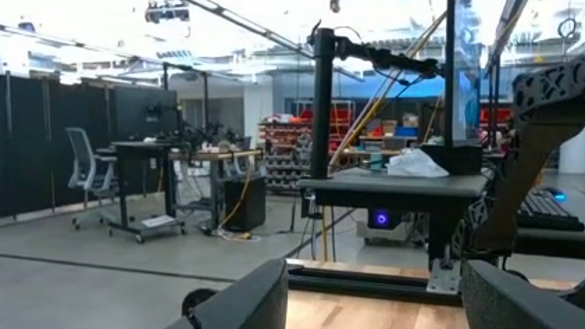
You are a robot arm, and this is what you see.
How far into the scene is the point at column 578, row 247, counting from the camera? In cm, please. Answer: The depth is 85.6 cm.
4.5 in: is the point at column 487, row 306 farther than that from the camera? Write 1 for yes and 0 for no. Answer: 0
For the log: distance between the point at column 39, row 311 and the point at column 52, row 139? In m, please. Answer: ~2.361 m
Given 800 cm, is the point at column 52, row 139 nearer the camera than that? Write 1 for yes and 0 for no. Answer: 1
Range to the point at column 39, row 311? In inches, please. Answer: About 101.2 in from the camera.
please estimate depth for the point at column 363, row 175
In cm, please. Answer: The point at column 363, row 175 sits about 116.1 cm away.
